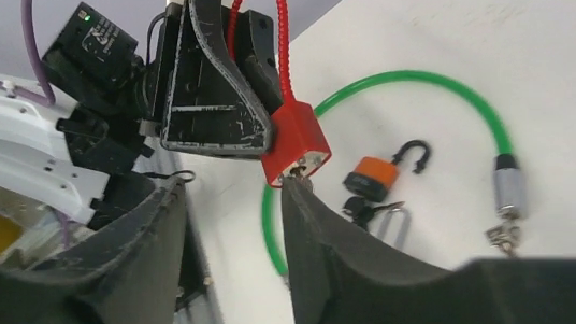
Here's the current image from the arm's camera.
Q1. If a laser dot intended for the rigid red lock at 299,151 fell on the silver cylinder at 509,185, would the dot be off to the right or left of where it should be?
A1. right

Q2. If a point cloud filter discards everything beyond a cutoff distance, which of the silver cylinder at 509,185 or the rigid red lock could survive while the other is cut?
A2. the rigid red lock

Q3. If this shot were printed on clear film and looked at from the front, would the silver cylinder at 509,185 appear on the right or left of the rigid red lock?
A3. right

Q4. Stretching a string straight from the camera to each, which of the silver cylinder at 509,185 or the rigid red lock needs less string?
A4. the rigid red lock

